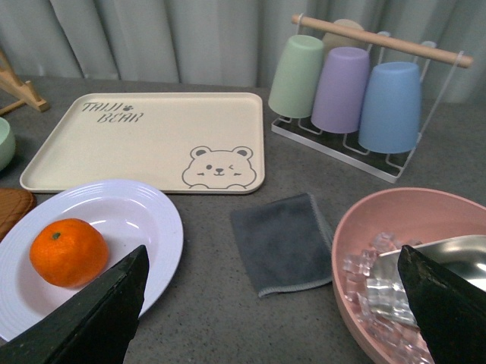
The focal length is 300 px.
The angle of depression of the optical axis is 46 deg.
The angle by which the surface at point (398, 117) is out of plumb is 21 deg.
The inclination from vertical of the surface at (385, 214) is 12 deg.
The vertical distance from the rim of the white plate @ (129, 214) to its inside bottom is 0.033 meters.
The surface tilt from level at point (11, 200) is 11 deg.
